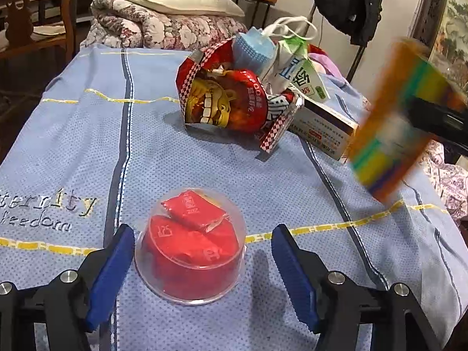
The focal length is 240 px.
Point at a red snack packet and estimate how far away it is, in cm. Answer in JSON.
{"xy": [188, 207], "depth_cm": 10.7}
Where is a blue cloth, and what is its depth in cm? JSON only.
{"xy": [88, 165], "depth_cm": 15.3}
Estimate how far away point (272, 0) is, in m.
1.209
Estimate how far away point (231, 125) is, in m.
0.190
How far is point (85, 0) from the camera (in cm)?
218.6
